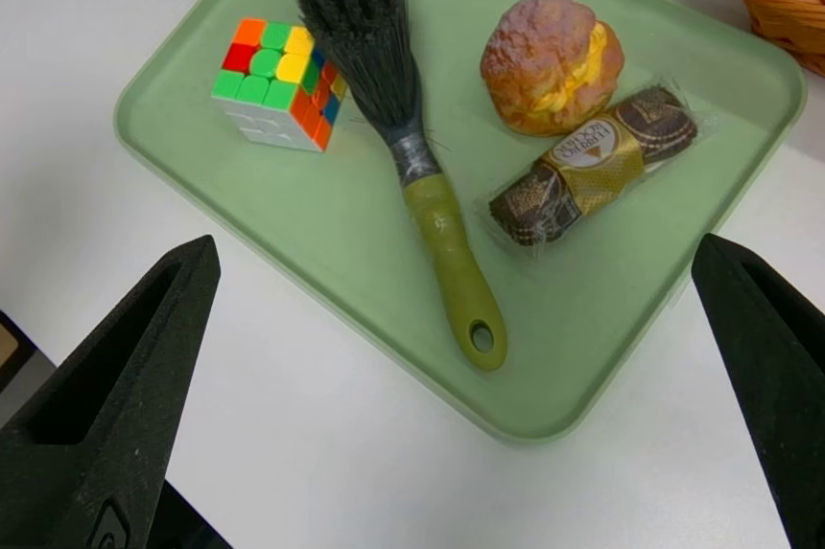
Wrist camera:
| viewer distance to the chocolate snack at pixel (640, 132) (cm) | 33 |
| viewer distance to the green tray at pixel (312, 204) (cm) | 40 |
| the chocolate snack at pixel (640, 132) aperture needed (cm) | 4 |
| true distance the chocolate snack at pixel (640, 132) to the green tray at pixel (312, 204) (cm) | 20 |
